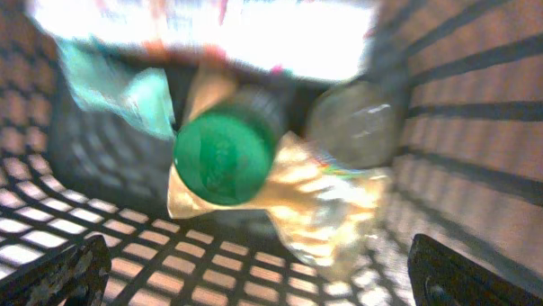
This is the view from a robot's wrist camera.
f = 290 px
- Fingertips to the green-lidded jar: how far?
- 10.1 centimeters
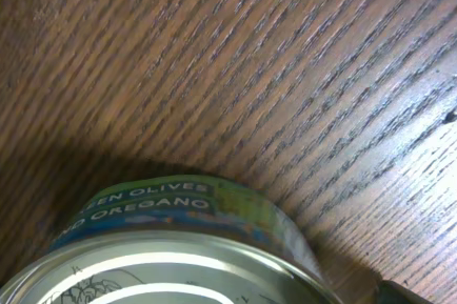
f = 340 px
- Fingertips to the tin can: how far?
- 3.9 centimeters
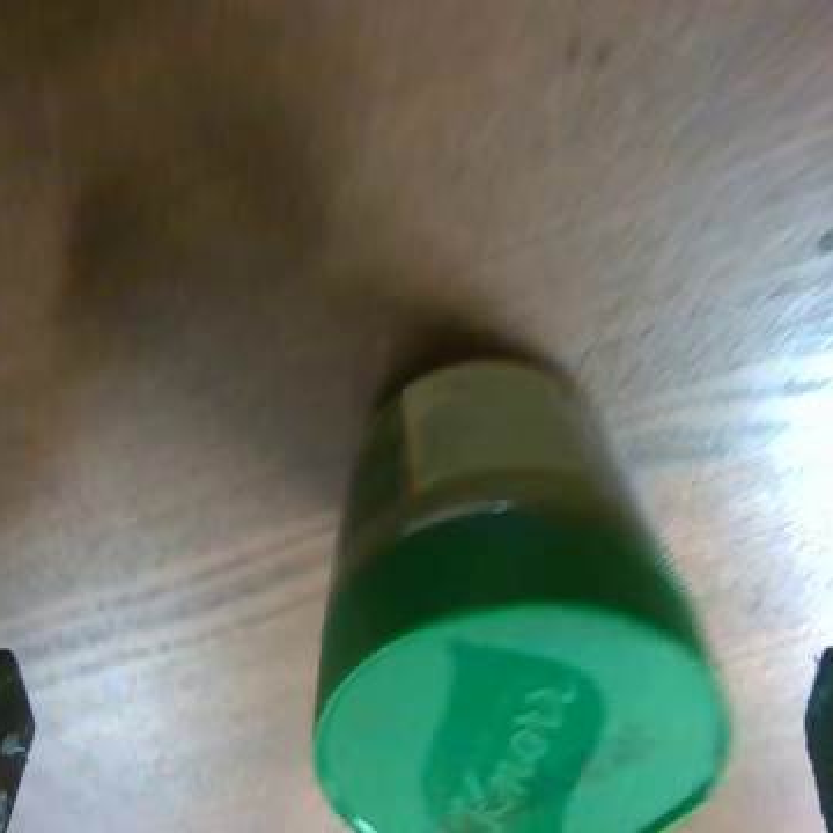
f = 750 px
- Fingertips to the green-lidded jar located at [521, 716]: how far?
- 2.7 centimeters
